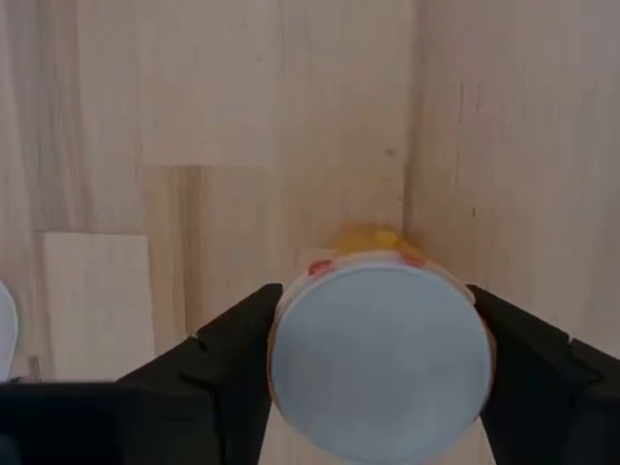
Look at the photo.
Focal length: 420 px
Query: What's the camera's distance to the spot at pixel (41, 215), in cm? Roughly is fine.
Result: 16cm
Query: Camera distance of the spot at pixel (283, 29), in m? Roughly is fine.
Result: 0.14m
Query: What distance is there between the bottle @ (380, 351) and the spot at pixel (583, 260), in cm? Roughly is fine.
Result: 10cm
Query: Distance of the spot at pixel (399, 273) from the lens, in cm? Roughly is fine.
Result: 8cm
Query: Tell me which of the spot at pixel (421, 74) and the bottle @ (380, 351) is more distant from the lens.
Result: The spot at pixel (421, 74)
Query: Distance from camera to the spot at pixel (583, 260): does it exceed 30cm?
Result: No
